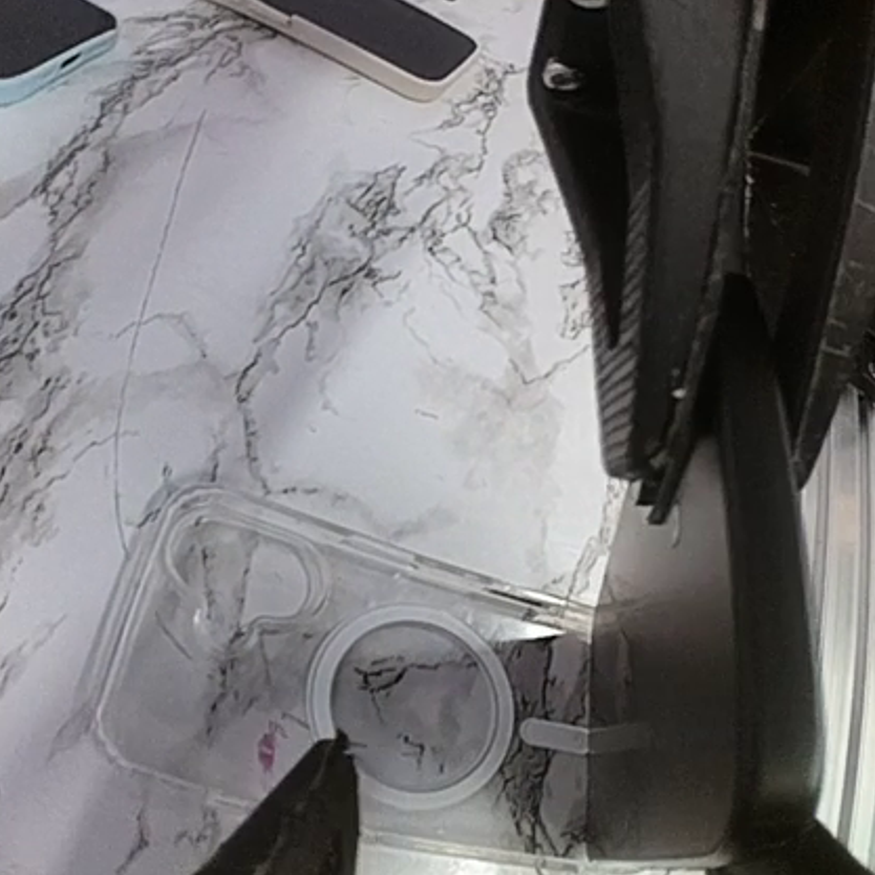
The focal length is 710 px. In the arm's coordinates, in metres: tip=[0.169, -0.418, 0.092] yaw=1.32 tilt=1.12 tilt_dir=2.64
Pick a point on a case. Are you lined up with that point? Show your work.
Case: pixel (265, 628)
Where the gripper would land if lowered vertically: (529, 775)
Error right in the image ≈ -0.033 m
Error up in the image ≈ 0.040 m
Image right, in the arm's axes = (cos(yaw), sin(yaw)) = (cos(1.32), sin(1.32)) = (0.248, 0.969)
Image up, in the arm's axes = (-sin(yaw), cos(yaw)) = (-0.969, 0.248)
Move = error right × image right + error up × image up = -0.033 × (0.248, 0.969) + 0.040 × (-0.969, 0.248) = (-0.047, -0.022) m
Goal = tip + move = (0.169, -0.418) + (-0.047, -0.022) = (0.122, -0.440) m
Distance to move = √((-0.047)² + (-0.022)²) = 0.052 m
Lined up (within 0.02 m)? 0.052 ≥ 0.02, so no
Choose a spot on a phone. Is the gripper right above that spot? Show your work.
Phone: pixel (395, 45)
Where the gripper would land if lowered vertically: (529, 775)
Error right in the image ≈ -0.037 m
Error up in the image ≈ 0.316 m
Image right, in the arm's axes = (cos(yaw), sin(yaw)) = (cos(1.32), sin(1.32)) = (0.248, 0.969)
Image up, in the arm's axes = (-sin(yaw), cos(yaw)) = (-0.969, 0.248)
Move = error right × image right + error up × image up = -0.037 × (0.248, 0.969) + 0.316 × (-0.969, 0.248) = (-0.315, 0.043) m
Goal = tip + move = (0.169, -0.418) + (-0.315, 0.043) = (-0.146, -0.375) m
Distance to move = √((-0.315)² + 0.043²) = 0.318 m
Lined up (within 0.02 m)? 0.318 ≥ 0.02, so no
